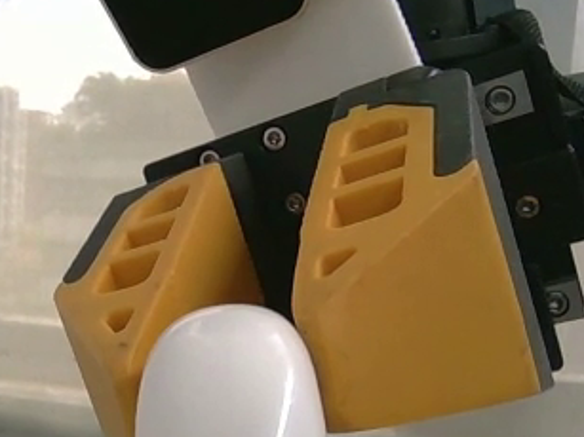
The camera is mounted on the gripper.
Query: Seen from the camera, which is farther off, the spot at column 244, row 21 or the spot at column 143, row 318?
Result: The spot at column 244, row 21.
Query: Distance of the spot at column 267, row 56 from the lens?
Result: ~0.171 m.
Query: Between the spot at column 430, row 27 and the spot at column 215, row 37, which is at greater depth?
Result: The spot at column 430, row 27.
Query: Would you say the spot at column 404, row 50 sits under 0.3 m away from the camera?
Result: Yes.
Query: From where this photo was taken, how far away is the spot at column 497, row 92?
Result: ~0.162 m.
